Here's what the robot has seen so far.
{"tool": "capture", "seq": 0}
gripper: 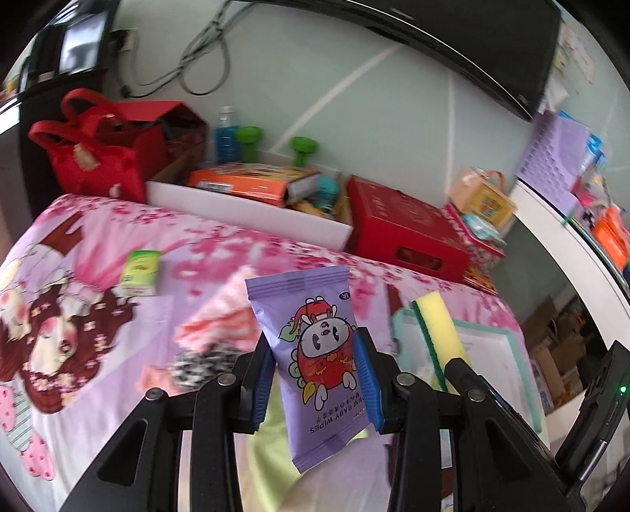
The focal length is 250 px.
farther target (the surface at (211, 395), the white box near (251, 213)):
The white box near (251, 213)
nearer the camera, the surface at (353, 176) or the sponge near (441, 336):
The sponge near (441, 336)
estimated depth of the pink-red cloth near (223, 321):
8 inches
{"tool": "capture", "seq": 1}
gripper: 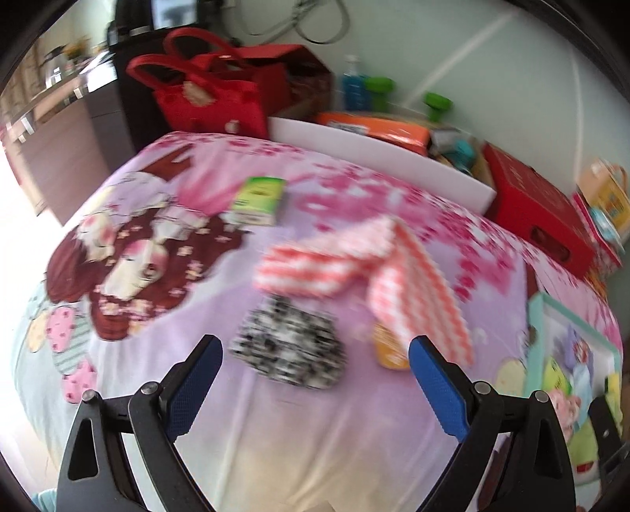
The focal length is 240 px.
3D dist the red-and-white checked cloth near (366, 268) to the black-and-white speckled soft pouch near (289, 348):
4 inches
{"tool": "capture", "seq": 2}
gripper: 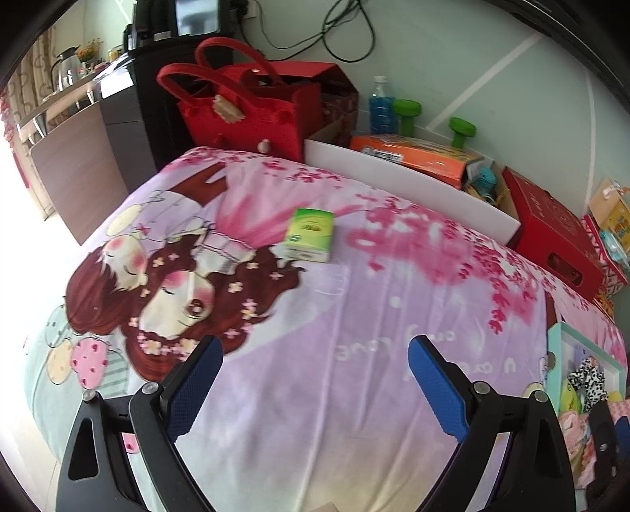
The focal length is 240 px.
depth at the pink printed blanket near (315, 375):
7 inches
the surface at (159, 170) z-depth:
19 inches
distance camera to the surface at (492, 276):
11 inches
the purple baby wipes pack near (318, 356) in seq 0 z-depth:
4 inches
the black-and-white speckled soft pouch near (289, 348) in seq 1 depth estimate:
6 inches
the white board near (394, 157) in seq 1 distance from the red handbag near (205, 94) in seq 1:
14 inches
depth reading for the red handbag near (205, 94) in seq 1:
13 inches
